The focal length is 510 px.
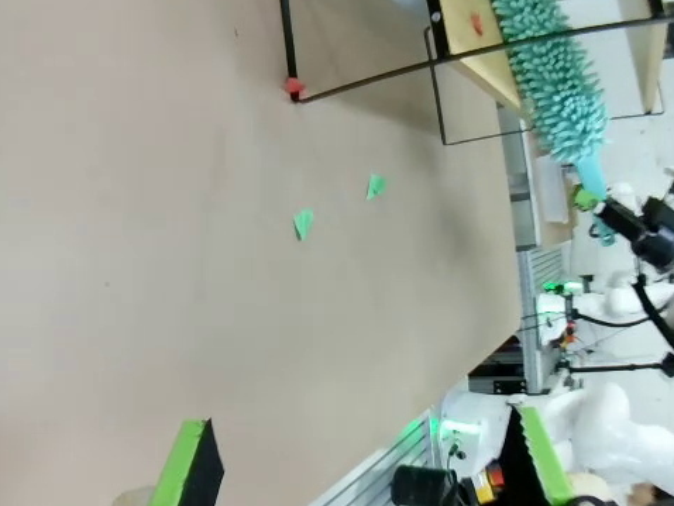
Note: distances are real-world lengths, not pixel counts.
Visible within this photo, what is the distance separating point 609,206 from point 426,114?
30.7 centimetres

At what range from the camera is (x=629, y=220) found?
606 millimetres

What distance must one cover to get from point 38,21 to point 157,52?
0.098 metres

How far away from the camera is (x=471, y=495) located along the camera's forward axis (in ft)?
3.425

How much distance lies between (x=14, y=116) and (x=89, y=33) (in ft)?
0.273

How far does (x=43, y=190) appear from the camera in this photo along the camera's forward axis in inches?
10.28

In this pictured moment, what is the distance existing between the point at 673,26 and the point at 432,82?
1.321ft

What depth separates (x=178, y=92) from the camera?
1.170ft

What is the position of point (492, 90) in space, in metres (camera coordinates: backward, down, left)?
(-0.507, -0.173, -0.165)

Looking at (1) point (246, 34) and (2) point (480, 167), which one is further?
(2) point (480, 167)

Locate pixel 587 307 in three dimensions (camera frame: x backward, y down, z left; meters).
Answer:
(-2.111, 0.234, -1.132)

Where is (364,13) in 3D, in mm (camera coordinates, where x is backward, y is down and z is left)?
(-628, -319, -37)

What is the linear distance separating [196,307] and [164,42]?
7.87 inches

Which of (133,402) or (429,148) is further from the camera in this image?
(429,148)

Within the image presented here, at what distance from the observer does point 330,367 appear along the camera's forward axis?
19.11 inches

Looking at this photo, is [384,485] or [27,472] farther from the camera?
[384,485]

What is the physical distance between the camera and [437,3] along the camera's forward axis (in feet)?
1.264

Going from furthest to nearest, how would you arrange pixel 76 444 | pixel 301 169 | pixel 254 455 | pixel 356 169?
pixel 356 169 → pixel 301 169 → pixel 254 455 → pixel 76 444

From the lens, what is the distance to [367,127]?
1.959 ft

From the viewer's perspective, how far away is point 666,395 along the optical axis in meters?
2.921

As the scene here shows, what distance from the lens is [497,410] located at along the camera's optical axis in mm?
981

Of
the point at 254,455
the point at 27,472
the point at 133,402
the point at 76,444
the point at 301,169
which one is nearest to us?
the point at 27,472

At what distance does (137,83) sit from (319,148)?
218mm
